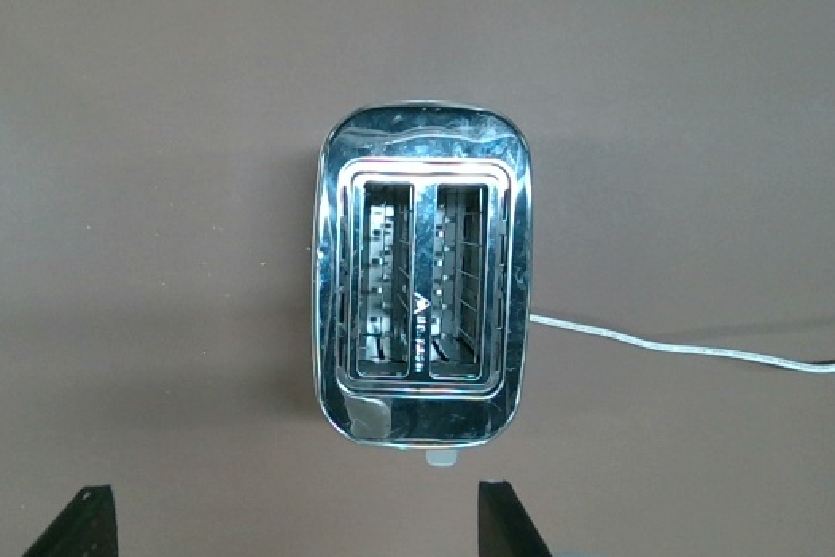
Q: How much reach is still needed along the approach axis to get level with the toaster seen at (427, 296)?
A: Looks like 0.280m.
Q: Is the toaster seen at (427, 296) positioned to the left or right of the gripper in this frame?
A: From what I can see, right.
